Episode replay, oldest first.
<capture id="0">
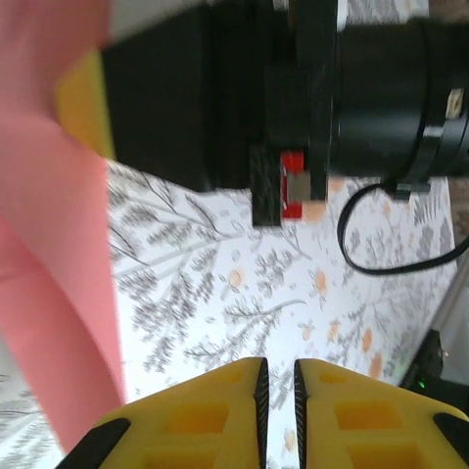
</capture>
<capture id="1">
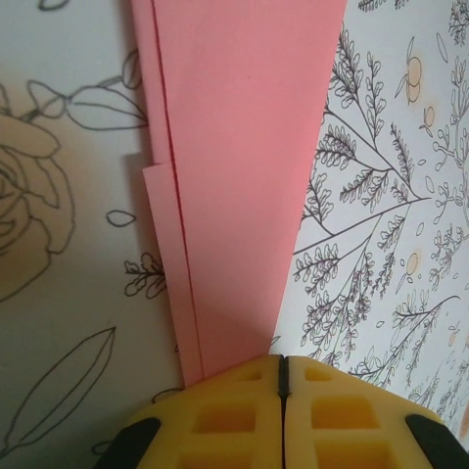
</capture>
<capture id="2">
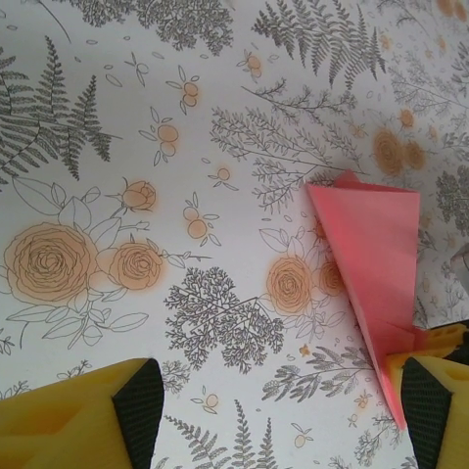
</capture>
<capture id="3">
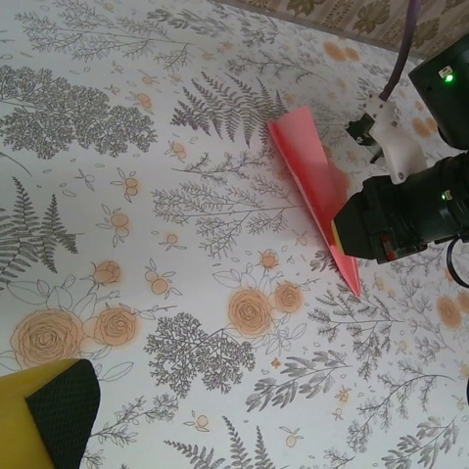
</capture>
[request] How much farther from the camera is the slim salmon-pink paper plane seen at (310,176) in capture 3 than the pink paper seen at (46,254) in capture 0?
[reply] 25.4 centimetres
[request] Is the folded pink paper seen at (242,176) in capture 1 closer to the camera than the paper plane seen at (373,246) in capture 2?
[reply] yes
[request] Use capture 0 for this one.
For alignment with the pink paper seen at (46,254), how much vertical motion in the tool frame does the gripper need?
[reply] up by 0.2 centimetres
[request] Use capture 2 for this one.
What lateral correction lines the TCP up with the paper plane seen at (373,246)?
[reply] right by 7.1 centimetres
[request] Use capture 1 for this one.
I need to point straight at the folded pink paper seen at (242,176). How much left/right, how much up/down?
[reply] left by 0.8 centimetres, up by 5.0 centimetres
